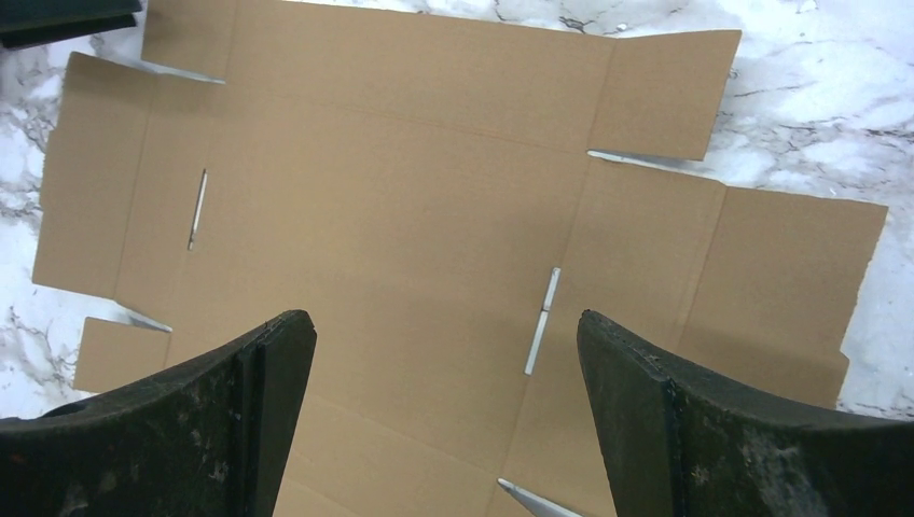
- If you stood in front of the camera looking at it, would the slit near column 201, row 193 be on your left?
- no
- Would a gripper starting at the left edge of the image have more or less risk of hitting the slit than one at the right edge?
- more
